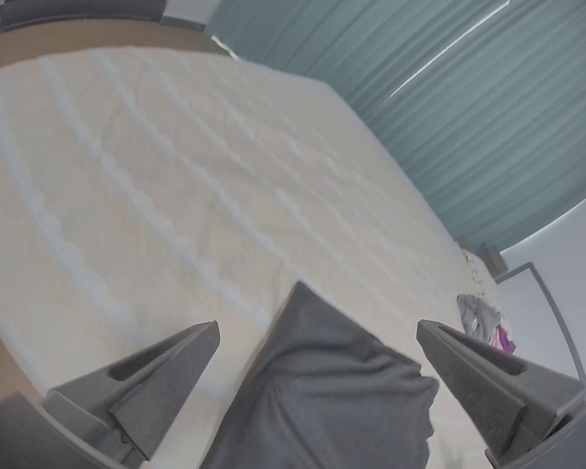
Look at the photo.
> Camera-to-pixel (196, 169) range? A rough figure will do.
0.23m
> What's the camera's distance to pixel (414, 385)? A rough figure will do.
0.25m
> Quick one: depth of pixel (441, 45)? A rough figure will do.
0.90m
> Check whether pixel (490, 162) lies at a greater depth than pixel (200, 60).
Yes
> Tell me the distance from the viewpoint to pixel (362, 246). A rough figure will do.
0.39m
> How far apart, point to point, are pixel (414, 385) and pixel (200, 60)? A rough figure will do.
0.69m
